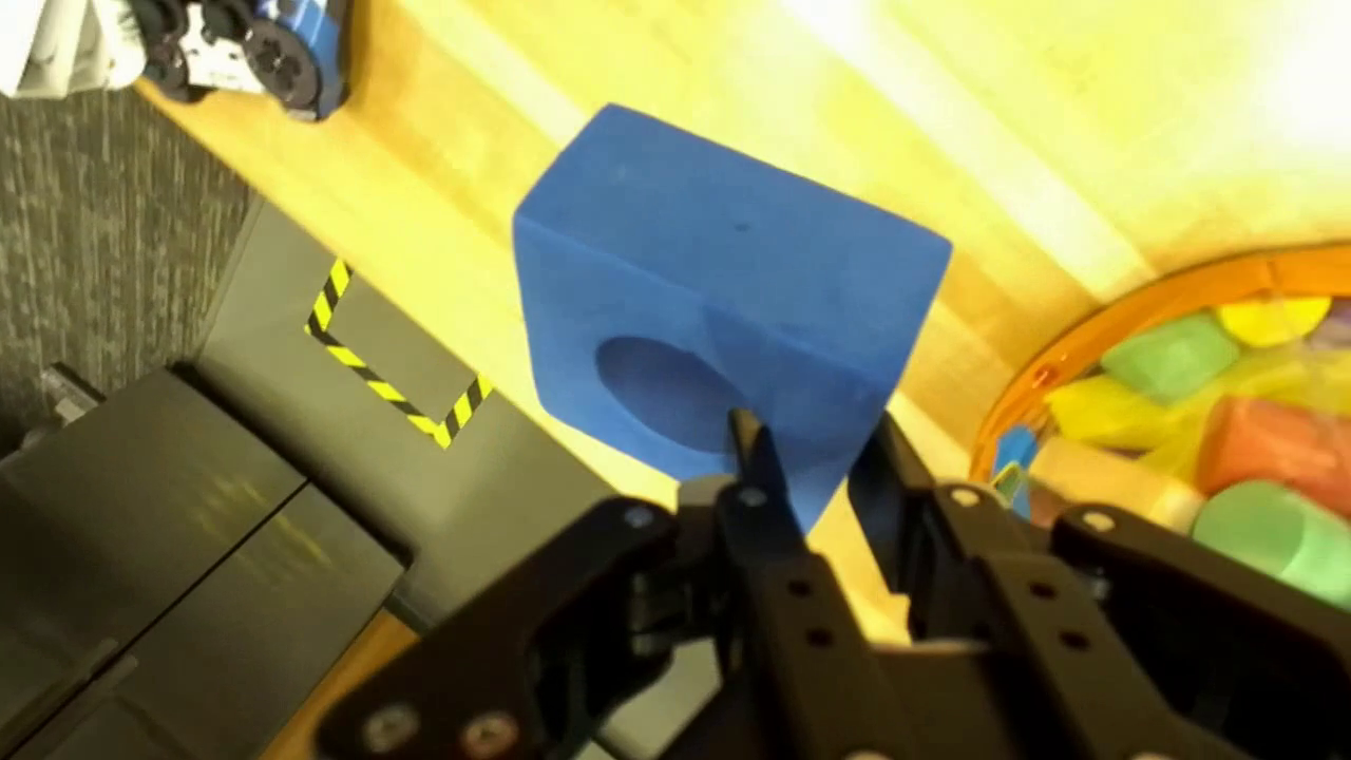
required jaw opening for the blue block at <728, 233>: 0.08 m
